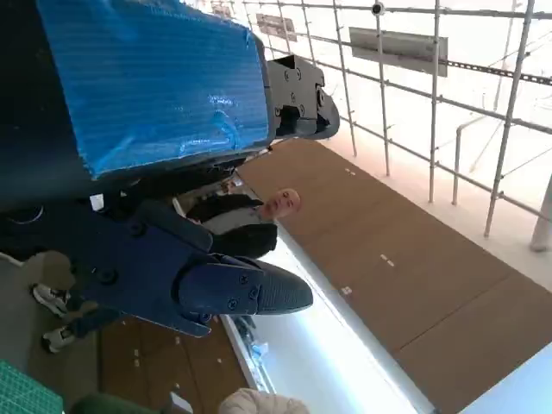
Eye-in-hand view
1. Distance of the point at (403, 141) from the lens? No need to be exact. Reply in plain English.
Around 12 feet.
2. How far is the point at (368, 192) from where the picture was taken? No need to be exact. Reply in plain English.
Maybe 9 feet.
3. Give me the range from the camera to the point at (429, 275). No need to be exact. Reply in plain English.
It's about 6 feet away.
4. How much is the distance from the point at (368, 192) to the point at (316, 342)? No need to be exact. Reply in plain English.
The distance is about 4 feet.
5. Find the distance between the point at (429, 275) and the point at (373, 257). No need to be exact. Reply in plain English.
About 1 foot.
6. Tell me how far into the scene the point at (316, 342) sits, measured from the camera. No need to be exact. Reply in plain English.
Roughly 7 feet.
